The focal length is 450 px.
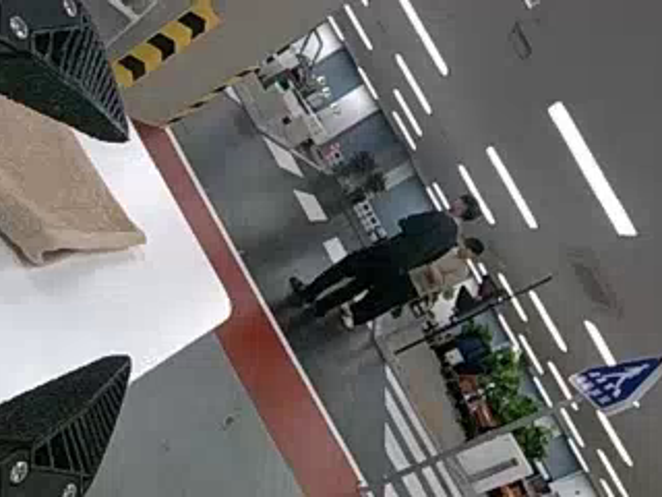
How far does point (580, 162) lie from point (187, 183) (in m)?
3.212

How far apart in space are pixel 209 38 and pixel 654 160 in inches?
113.13

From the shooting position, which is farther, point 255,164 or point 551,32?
point 255,164

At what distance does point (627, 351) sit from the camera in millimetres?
5499

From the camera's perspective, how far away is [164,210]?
22.41 inches

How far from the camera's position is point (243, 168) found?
185.91 inches

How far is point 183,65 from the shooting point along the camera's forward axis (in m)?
2.450

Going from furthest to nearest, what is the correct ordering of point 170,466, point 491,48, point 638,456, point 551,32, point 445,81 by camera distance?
point 638,456 → point 445,81 → point 491,48 → point 551,32 → point 170,466

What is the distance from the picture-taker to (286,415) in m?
2.611

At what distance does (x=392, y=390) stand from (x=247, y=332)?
12.090 feet

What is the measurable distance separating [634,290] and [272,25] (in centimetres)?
408.8

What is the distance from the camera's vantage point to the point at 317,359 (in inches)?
147.12

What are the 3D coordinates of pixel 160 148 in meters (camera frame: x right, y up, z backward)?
(-1.127, 0.661, -2.887)

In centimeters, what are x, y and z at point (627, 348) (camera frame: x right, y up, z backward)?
(346.5, -117.7, -544.1)

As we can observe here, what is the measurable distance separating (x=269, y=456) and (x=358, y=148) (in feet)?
35.488

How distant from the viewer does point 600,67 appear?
3.000 m

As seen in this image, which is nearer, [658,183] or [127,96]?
[127,96]

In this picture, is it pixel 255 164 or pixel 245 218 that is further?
pixel 255 164

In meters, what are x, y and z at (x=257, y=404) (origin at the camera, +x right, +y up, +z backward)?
(-0.390, -0.822, -2.343)

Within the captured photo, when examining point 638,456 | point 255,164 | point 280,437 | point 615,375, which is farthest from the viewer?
point 638,456

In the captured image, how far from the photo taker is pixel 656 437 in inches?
246.35

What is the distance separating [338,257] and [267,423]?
17.162ft

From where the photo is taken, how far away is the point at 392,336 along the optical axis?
7.675 m
